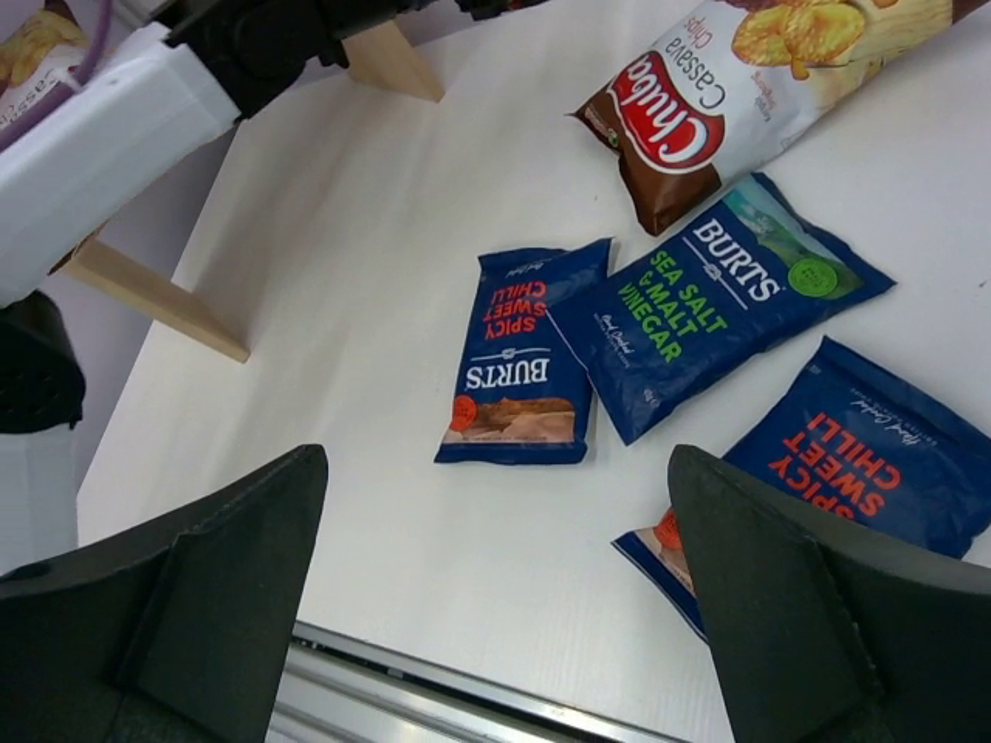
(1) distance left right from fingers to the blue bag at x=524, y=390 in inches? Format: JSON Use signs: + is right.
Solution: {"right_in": 0.8}
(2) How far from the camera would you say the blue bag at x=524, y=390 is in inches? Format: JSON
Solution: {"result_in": 18.5}
